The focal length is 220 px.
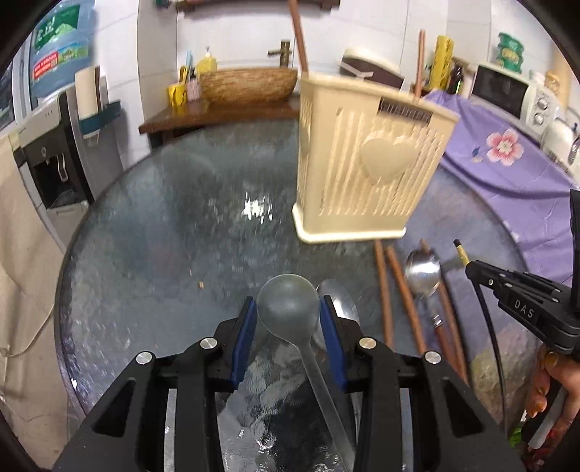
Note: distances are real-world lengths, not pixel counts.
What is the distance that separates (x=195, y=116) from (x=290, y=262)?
681mm

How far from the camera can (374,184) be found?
0.613ft

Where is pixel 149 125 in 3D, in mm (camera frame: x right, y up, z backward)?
(-499, 424, -591)

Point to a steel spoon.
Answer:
(339, 303)

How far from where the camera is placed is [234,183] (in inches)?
12.00

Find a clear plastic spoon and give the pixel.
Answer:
(290, 308)

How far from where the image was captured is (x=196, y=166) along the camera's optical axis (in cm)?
34.4

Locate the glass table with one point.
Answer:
[163, 236]

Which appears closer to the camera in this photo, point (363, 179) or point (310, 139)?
point (310, 139)

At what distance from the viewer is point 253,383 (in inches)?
5.26

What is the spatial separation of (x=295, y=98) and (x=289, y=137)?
50.5 centimetres

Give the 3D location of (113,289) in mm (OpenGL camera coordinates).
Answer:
(-179, -46, -171)

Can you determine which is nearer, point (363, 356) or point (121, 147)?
point (363, 356)

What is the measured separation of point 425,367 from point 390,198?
17.6 cm

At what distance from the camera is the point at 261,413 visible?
0.389 feet

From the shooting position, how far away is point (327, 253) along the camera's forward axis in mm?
223

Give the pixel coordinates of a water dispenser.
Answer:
(54,145)

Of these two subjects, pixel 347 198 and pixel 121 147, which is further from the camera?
pixel 121 147

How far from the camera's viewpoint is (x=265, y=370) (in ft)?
0.465

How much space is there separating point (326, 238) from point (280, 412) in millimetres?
169

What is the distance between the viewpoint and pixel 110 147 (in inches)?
23.92

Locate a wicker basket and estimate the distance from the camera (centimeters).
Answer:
(246, 85), 58.8 centimeters
